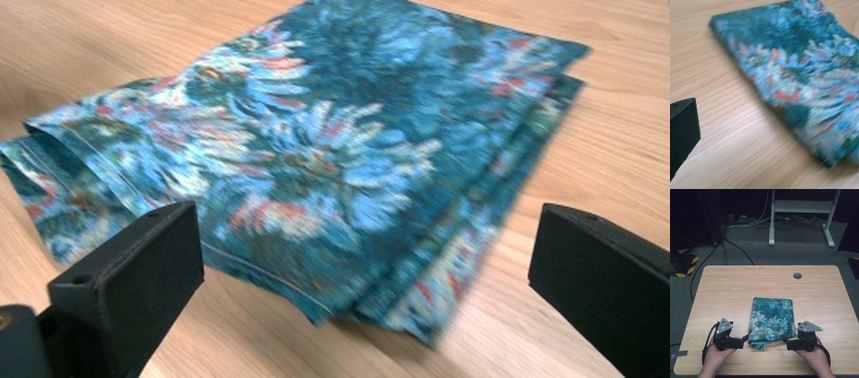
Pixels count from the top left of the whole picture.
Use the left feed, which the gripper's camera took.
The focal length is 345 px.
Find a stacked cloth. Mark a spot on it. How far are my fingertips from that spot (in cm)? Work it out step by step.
Where the fingertips would meet: pixel (361, 209), depth ~ 11.2 cm
Stacked cloth: pixel (332, 158), depth ~ 16.9 cm
Forward = object depth - fingertip depth = 16.9 - 11.2 = 5.7 cm
Right of the fingertips ~ -1.0 cm
Down from the fingertips ~ -2.2 cm
Total distance = sqrt(forward**2 + right**2 + down**2) = sqrt(5.7**2 + (-1.0)**2 + (-2.2)**2) = 6.2 cm
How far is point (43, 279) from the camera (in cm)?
15.0
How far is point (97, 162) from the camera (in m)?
0.151
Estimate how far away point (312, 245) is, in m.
0.130
